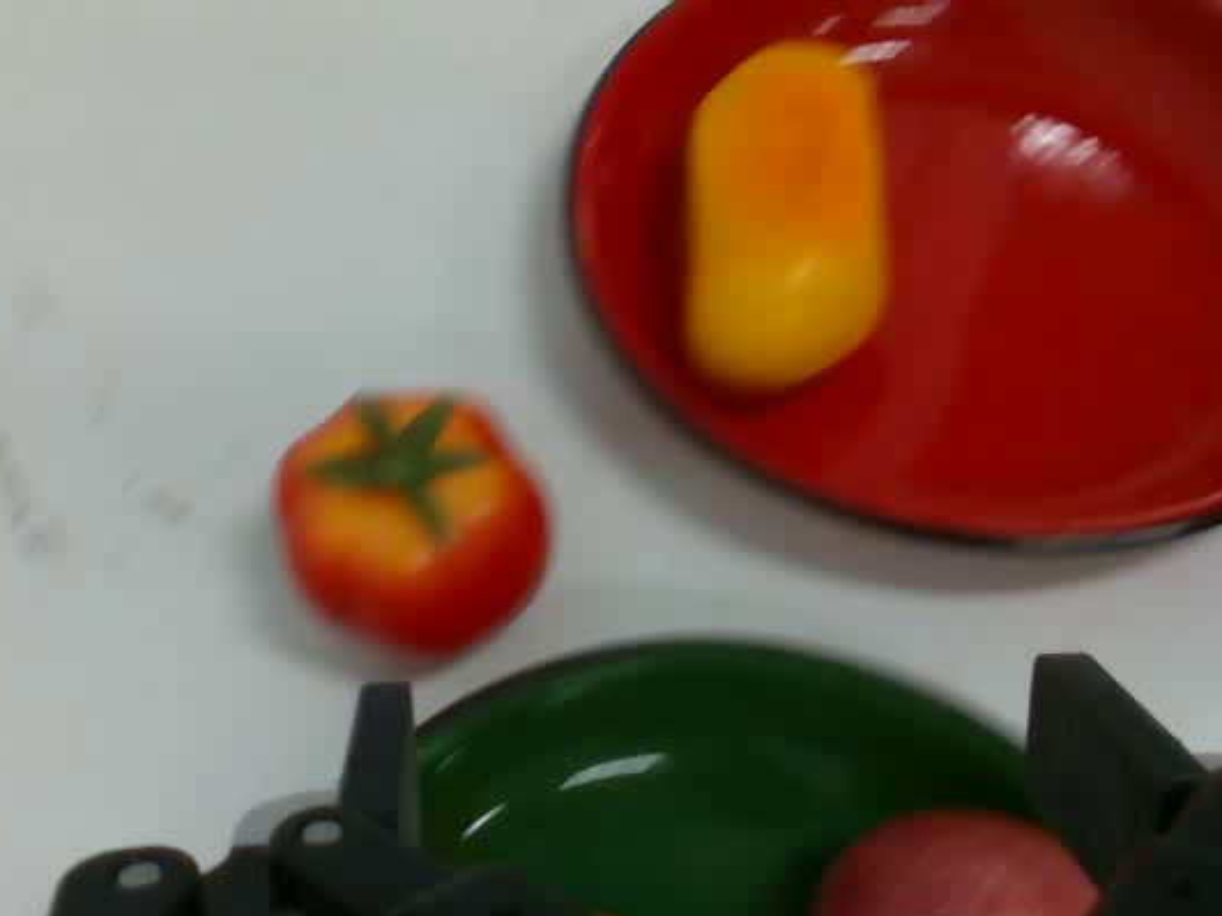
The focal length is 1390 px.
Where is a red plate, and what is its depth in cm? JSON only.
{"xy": [1043, 394], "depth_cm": 42.4}
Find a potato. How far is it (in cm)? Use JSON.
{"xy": [949, 868], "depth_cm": 28.8}
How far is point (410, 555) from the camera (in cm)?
33.6
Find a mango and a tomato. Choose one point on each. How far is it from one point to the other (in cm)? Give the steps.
Mango: pixel (785, 208), depth ≈ 39.9 cm
Tomato: pixel (413, 518), depth ≈ 34.0 cm
Difference in the image plane ≈ 13.7 cm
Depth difference = 39.9 - 34.0 = 5.9 cm
Total distance = √(difference in the image plane² + depth difference²) = √(13.7² + 5.9²) = 14.9 cm
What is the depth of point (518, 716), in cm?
34.3
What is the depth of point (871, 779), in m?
0.34
